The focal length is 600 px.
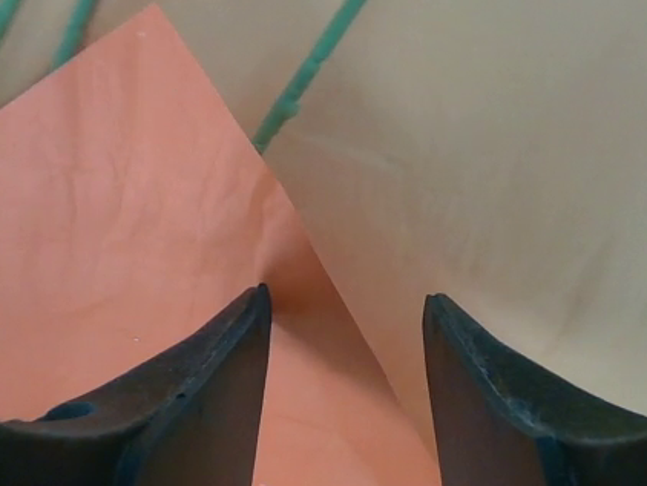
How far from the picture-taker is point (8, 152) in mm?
174

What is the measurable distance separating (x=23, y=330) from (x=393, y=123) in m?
0.13

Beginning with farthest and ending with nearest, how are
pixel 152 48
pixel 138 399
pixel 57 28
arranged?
pixel 57 28 > pixel 152 48 > pixel 138 399

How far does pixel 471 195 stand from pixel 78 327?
12.3 centimetres

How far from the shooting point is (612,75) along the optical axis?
16.0 cm

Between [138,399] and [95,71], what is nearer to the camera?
[138,399]

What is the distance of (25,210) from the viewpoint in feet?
0.58

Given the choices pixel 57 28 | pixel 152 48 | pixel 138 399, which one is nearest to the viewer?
pixel 138 399

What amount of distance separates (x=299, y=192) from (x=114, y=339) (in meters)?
0.07

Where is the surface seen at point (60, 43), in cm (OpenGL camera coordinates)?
(-7.9, 6.0, -18.2)

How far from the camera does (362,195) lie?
179 millimetres

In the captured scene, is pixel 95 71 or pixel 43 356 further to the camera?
pixel 43 356

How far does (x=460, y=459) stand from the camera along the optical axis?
0.10 meters

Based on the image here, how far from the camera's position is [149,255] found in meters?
0.17

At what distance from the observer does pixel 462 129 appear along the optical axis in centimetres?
17.0

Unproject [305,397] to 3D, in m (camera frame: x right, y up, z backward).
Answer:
(-0.005, -0.046, -0.179)

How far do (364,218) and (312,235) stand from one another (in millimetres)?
17

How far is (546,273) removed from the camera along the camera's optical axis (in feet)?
0.57

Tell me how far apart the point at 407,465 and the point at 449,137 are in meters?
0.10

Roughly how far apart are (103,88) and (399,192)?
0.285ft

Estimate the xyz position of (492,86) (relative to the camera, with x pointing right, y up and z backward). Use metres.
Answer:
(0.048, 0.044, -0.166)

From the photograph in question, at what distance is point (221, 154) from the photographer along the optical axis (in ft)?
0.53

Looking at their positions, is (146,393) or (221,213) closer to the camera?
(146,393)
